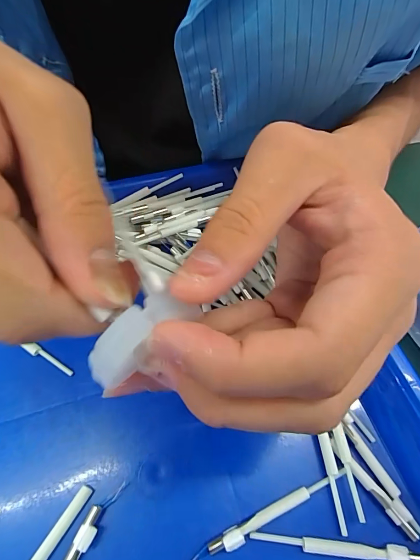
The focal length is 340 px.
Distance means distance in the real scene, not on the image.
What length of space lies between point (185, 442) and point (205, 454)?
1.1 centimetres

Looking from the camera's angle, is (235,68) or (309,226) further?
(235,68)

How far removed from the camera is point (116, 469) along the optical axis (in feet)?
0.501

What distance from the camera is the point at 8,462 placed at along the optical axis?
0.506 feet

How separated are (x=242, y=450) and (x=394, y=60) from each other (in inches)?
7.90

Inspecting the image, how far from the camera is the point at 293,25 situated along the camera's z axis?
136mm

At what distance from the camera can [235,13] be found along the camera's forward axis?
13.4 cm

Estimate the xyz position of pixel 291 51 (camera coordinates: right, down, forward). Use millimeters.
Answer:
(35, -98, 143)

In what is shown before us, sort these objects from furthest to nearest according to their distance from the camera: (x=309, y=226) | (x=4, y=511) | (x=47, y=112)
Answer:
1. (x=4, y=511)
2. (x=309, y=226)
3. (x=47, y=112)

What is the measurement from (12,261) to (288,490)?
5.70 inches

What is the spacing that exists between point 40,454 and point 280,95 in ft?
0.672

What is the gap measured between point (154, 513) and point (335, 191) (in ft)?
0.492

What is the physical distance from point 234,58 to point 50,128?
0.091m

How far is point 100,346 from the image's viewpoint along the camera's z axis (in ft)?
0.304

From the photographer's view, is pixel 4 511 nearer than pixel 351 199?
No

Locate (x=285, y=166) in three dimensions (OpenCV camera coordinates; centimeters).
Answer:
(2.4, -3.6, 10.6)

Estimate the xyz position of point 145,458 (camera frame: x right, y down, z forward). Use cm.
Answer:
(-3.0, 8.3, 15.6)

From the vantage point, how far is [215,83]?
15.6 centimetres

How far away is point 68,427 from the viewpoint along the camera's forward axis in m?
0.162

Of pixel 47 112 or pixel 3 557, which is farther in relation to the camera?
pixel 3 557

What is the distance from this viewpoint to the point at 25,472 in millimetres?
152

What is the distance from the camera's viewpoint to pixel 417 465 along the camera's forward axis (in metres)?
0.149

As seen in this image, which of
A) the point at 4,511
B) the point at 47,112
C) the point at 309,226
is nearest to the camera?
the point at 47,112
